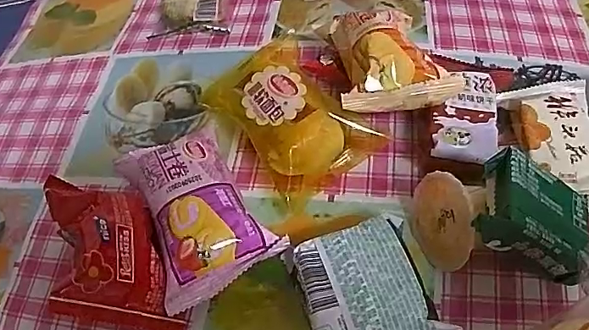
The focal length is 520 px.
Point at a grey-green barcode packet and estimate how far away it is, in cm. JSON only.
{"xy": [371, 312], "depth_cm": 21.8}
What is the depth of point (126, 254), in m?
0.240
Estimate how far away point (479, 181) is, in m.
0.266
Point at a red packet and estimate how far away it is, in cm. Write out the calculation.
Position in the image: (117, 282)
Edge pixels: (113, 190), (117, 325)
Size in the image = √((117 − 113)² + (325 − 190)²) = 135 px
Physical size ≈ 6.6 cm
Depth = focal length × physical size ÷ size in the image = 520 × 6.6 ÷ 135 = 25.4 cm
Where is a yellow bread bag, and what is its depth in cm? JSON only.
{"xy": [301, 133], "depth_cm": 26.4}
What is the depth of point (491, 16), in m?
0.340
